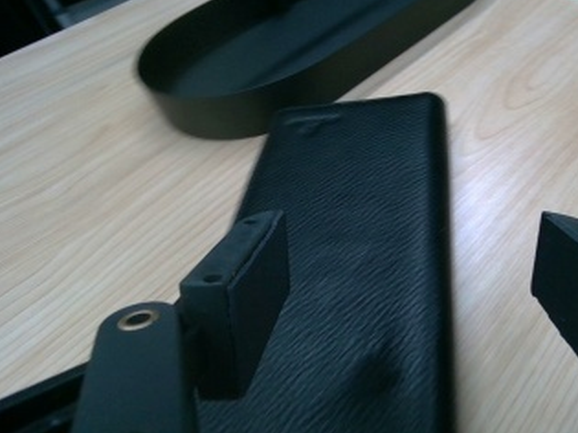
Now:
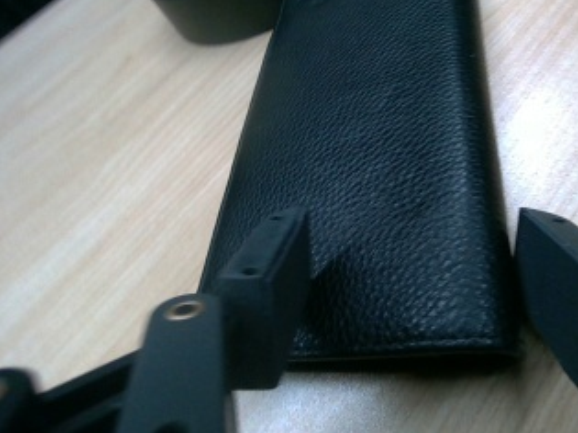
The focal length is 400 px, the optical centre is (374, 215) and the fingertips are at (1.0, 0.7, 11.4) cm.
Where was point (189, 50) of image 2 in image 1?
[173, 136]
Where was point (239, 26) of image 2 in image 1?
[228, 129]
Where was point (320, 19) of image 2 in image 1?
[309, 148]
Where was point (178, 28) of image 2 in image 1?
[167, 116]
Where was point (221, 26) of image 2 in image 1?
[209, 126]
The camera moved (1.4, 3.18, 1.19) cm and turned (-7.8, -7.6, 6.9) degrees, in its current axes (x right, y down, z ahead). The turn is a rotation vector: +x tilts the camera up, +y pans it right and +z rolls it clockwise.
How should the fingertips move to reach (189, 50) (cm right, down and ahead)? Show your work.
Match in image 1: (173, 136)
Lens distortion: small
Without the rotation = (173, 136) rotated by (7.8, 7.6, -6.9) degrees = (220, 105)
Parallax in y = 105 - 50 = 55 px
Pixels from centre = 105 - 215 = -110 px
Depth = (focal length * move down - pixels from centre * move ahead) / parallax = (400 * 3.18 - (-110) * 1.19) / 55 = (1272 - (-130.9)) / 55 = 1402.9 / 55 = 25.5 cm
Right of the camera = (x - centre x) * depth / focal length = (189 - 374) * 25.5 / 400 = -11.8 cm
Down from the camera = (y - centre y) * depth / focal length = (50 - 215) * 25.5 / 400 = -10.5 cm
From the fingertips = (right, down, depth) - fingertips = (-11.8, -10.5, 25.5) - (1.0, 0.7, 11.4) = (-12.8, -11.2, 14.1) cm
If I closed now, would that point be between the fingertips? no
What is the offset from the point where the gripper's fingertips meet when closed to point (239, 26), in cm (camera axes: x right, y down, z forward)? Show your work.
Match in image 1: (228, 129)
Lens distortion: small
Without the rotation = (228, 129) rotated by (7.8, 7.6, -6.9) degrees = (269, 90)
Parallax in y = 90 - 26 = 64 px
Pixels from centre = 90 - 215 = -125 px
Depth = (focal length * move down - pixels from centre * move ahead) / parallax = (400 * 3.18 - (-125) * 1.19) / 64 = (1272 - (-148.75)) / 64 = 1420.75 / 64 = 22.2 cm
Right of the camera ≈ -7.6 cm
Down from the camera ≈ -10.6 cm
From the fingertips = (right, down, depth) - fingertips = (-7.6, -10.6, 22.2) - (1.0, 0.7, 11.4) = (-8.6, -11.3, 10.8) cm
If I closed now, would that point be between the fingertips? no
